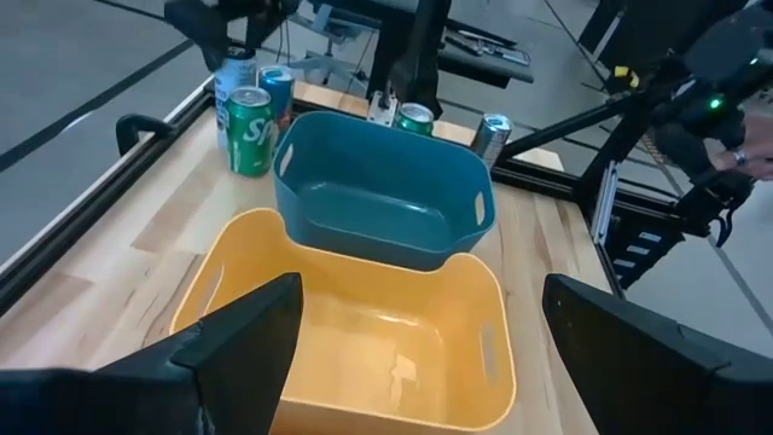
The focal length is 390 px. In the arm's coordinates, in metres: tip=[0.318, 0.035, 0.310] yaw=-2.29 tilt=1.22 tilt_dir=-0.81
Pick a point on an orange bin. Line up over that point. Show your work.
Orange bin: pixel (350, 332)
Going straight down, the gripper lands: below the picture
Offset right in the picture ~ 0.016 m
Offset up in the picture ~ 0.183 m
Picture right, in the arm's axes = (cos(yaw), sin(yaw)) = (cos(-2.29), sin(-2.29)) = (-0.659, -0.752)
Picture up, in the arm's axes = (-sin(yaw), cos(yaw)) = (0.752, -0.659)
Move = offset right * picture right + offset up * picture up = 0.016 * (-0.659, -0.752) + 0.183 * (0.752, -0.659) = (0.127, -0.133) m
Goal = tip + move = (0.318, 0.035) + (0.127, -0.133) = (0.445, -0.098) m
Length of the move = sqrt(0.127**2 + (-0.133)**2) = 0.184 m
Lined up before the move (within 0.02 m)? 0.184 >= 0.02, so no
